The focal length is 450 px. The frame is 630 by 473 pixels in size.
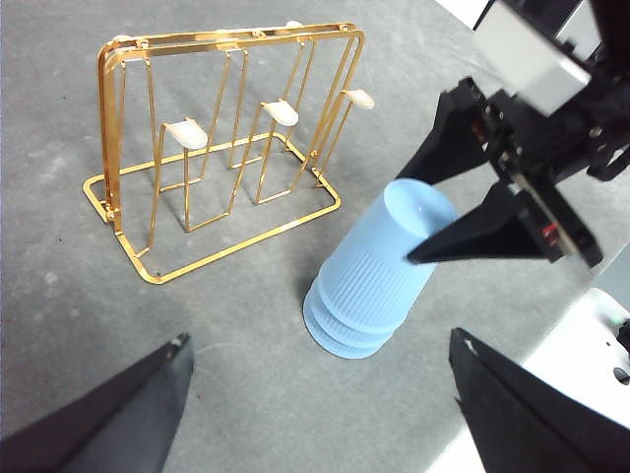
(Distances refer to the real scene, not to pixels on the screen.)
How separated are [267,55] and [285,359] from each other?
0.461 metres

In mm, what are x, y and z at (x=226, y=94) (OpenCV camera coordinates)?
(-121, -181, 567)

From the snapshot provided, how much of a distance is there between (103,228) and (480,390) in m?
0.374

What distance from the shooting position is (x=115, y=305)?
35.7 centimetres

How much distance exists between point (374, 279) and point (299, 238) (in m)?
0.151

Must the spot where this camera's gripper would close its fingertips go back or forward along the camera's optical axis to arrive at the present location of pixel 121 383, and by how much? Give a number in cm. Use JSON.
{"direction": "back", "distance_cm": 3.0}

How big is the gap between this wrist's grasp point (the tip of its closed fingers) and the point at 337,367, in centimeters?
27.6

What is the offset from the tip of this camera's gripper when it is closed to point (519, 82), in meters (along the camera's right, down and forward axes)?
(0.097, -0.106, 0.100)

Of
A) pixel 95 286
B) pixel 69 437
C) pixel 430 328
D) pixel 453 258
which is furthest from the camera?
pixel 430 328

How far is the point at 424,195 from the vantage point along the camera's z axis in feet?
1.048

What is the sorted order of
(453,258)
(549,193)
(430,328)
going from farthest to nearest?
(430,328)
(453,258)
(549,193)

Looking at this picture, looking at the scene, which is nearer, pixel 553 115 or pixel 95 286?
pixel 553 115

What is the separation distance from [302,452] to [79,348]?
0.182m

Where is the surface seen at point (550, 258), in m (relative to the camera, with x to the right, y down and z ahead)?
(0.125, 0.012, 0.247)

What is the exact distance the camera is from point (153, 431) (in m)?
0.099

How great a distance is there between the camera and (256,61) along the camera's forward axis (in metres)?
0.633

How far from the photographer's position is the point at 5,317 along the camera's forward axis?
32.5 cm

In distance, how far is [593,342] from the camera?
50.4 centimetres

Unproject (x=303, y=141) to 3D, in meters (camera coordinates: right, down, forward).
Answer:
(-0.023, -0.120, 0.560)

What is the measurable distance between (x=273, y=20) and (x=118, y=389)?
0.736 meters

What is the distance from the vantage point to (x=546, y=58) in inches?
8.30

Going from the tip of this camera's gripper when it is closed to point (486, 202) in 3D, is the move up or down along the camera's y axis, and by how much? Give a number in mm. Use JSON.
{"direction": "up", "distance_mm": 50}

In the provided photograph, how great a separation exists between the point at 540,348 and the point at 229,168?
0.384m

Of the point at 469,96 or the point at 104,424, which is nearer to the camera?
the point at 104,424

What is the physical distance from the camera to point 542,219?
0.799ft

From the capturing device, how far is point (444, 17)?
0.960 metres
